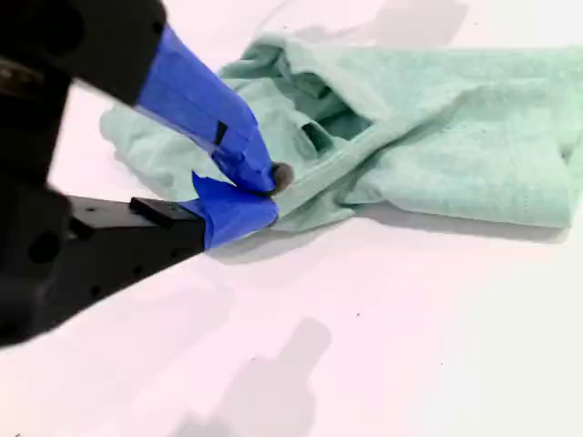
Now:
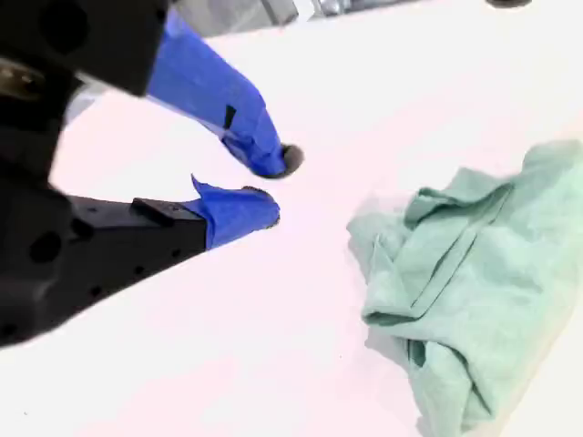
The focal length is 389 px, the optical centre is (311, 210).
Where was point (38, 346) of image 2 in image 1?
out of view
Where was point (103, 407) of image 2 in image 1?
out of view
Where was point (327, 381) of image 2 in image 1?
[116, 302]
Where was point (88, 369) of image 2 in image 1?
out of view
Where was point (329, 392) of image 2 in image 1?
[117, 312]
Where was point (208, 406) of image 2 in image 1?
out of view
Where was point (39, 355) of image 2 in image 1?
out of view
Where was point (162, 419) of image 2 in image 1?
out of view
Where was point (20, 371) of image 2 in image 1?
out of view
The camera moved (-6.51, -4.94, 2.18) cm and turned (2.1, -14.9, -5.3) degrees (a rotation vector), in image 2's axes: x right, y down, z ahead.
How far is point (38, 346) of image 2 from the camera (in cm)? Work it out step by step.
Same point in image 1: out of view, so can't triangulate
Estimated depth ≈ 40.3 cm
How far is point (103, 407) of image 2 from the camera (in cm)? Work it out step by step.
Same point in image 1: out of view, so can't triangulate
Estimated depth ≈ 30.9 cm
